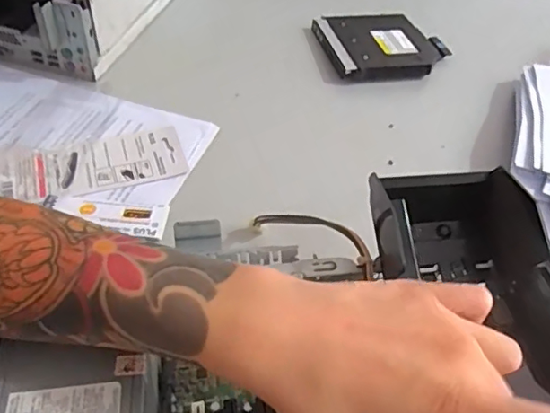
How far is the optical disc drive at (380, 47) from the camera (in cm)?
66.9
